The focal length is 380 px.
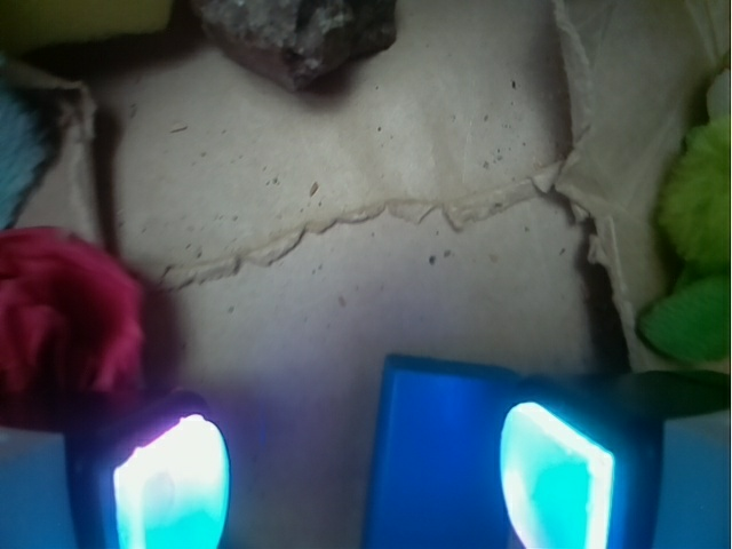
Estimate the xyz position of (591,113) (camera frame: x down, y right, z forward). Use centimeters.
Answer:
(-3.4, 5.0, 7.4)

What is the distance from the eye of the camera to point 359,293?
9.1 cm

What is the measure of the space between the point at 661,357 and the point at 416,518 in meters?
0.062

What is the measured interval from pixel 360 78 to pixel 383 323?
6.0 cm

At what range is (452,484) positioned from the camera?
0.258ft

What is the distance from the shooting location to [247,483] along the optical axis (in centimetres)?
8.9

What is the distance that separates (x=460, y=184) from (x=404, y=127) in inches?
0.76

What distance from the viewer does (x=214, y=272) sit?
9.0 cm

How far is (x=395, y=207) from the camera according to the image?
0.294 feet

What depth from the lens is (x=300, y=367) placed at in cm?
9.0

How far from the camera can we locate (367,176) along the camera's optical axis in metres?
0.091

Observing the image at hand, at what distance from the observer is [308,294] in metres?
0.091

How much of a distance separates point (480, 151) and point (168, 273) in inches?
3.19

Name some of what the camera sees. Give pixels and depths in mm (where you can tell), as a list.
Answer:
- blue block (440,459): 79 mm
- red cloth ball (63,310)

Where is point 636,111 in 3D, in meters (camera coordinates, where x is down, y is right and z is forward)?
(-0.040, 0.068, 0.083)
